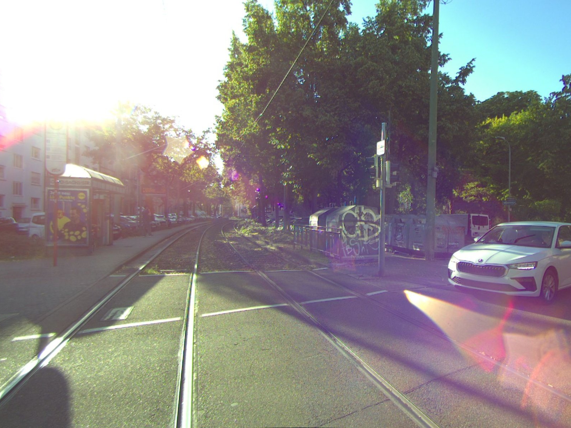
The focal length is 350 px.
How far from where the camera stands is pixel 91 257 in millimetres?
10479

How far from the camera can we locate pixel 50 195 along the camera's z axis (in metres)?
9.67

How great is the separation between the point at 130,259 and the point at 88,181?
3309mm

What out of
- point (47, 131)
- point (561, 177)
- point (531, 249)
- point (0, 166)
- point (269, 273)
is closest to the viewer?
point (531, 249)

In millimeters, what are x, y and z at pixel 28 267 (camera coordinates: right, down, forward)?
(-6299, 1269, 8943)

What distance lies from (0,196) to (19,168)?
4.40 m

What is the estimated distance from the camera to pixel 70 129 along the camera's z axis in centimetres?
5032

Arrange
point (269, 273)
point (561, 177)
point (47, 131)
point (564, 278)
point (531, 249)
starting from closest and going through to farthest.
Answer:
point (531, 249) < point (564, 278) < point (269, 273) < point (47, 131) < point (561, 177)

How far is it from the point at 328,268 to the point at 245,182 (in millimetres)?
47938

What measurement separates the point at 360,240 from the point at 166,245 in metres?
9.21

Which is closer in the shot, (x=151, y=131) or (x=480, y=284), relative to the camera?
(x=480, y=284)

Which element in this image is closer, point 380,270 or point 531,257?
point 531,257

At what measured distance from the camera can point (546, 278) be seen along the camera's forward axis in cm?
602

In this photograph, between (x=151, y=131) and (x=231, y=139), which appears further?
(x=151, y=131)

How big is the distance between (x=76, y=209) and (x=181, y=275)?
20.3ft

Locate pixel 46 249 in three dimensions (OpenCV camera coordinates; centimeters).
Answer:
(-784, 112, 1194)

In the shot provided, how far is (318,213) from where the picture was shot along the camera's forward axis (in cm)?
1346

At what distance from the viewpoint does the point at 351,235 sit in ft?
38.4

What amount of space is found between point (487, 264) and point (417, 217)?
22.7 feet

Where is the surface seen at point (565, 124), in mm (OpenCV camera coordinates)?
(22900, -7032, 27754)

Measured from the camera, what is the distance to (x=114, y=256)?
10.6m

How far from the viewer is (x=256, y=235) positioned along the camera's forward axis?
77.0 ft

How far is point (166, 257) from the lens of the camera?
499 inches
